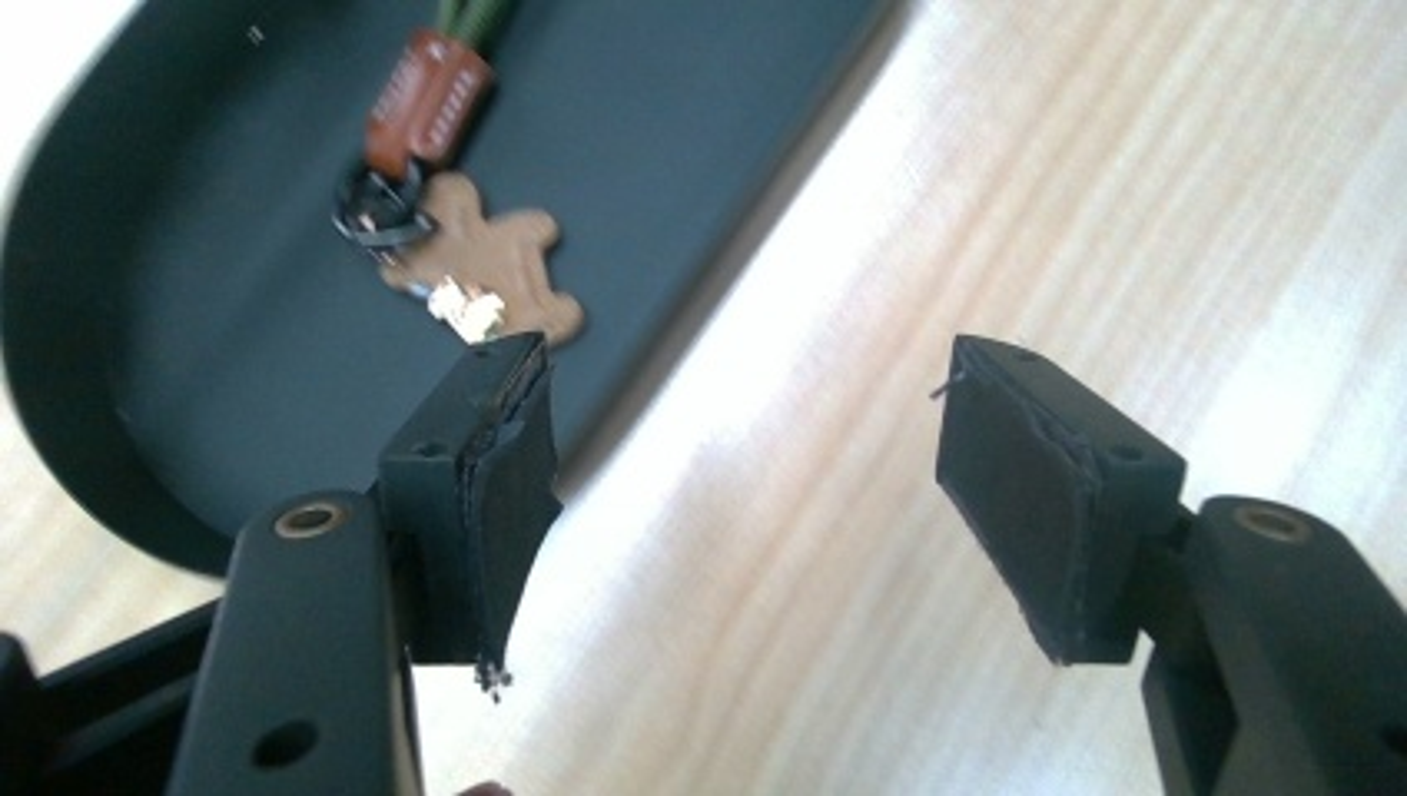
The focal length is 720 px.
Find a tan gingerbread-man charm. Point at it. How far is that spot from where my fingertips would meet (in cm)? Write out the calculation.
Where the fingertips would meet: at (735, 367), depth: about 10.8 cm
Tan gingerbread-man charm: at (486, 253), depth: about 19.9 cm
Ahead = object depth - fingertip depth = 19.9 - 10.8 = 9.1 cm
Right of the fingertips: about -6.5 cm
Down from the fingertips: about -3.5 cm
Total distance = sqrt(ahead^2 + right^2 + down^2) = sqrt(9.1^2 + (-6.5)^2 + (-3.5)^2) = 11.7 cm
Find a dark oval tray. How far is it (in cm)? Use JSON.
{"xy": [220, 363], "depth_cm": 19.8}
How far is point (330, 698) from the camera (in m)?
0.052
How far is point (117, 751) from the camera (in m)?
0.060
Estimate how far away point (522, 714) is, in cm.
18.4
